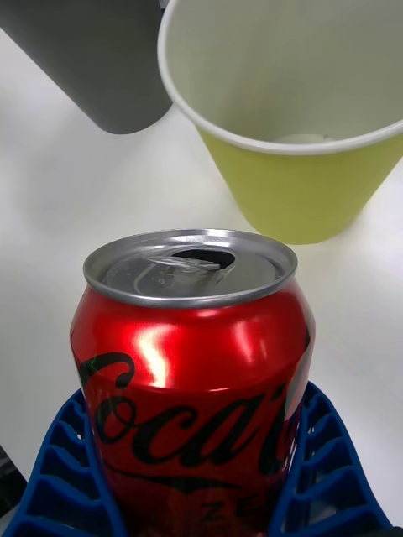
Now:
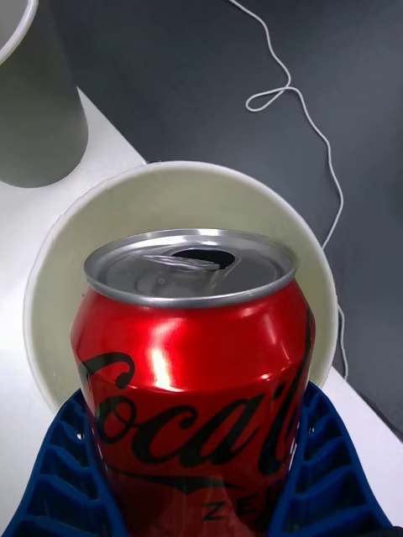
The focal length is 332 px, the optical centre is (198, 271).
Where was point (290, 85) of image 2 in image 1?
hidden
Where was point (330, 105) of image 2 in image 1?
out of view
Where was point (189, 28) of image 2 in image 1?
hidden
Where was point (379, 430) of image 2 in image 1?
out of view
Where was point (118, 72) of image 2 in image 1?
hidden
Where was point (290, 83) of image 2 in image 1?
hidden
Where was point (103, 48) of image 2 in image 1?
hidden
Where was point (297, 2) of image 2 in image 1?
out of view
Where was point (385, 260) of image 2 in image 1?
out of view
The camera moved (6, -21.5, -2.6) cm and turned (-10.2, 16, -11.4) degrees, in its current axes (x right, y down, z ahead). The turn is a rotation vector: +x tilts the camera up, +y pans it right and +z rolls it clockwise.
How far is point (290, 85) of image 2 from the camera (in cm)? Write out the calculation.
In image 1: hidden, so can't triangulate
Estimated depth: about 103.4 cm
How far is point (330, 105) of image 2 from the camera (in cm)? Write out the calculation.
In image 1: out of view, so can't triangulate
Estimated depth: about 102.9 cm
